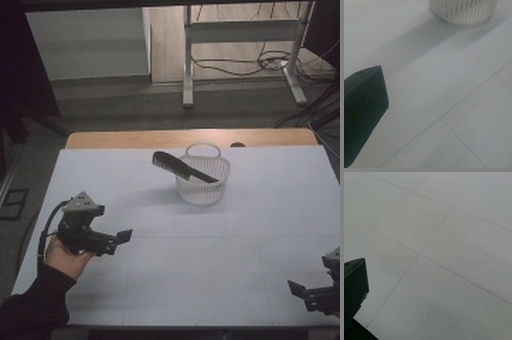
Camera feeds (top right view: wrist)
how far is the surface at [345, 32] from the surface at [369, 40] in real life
Around 1.6 inches.
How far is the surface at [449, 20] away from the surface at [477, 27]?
Roughly 2.1 inches in a straight line.
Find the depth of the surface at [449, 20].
I'd estimate 11.4 inches.
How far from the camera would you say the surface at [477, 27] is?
Somewhere near 11.6 inches.
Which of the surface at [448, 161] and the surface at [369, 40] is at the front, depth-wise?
I'd say the surface at [448, 161].
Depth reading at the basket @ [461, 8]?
Roughly 10.4 inches from the viewpoint.
